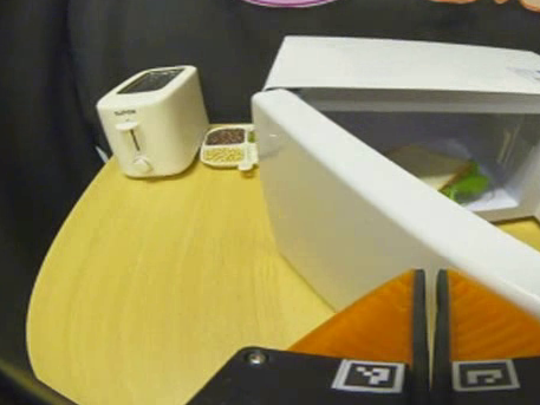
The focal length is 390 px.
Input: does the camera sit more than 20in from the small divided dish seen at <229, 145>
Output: yes
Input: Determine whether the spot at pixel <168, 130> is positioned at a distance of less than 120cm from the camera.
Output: yes
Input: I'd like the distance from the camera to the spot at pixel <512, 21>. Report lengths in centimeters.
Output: 51.3cm
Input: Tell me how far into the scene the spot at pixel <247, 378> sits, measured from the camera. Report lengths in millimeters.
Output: 82mm
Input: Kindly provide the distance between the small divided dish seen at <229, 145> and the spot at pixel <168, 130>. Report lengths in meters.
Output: 0.147m
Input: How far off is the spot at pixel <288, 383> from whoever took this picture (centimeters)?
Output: 7.9cm
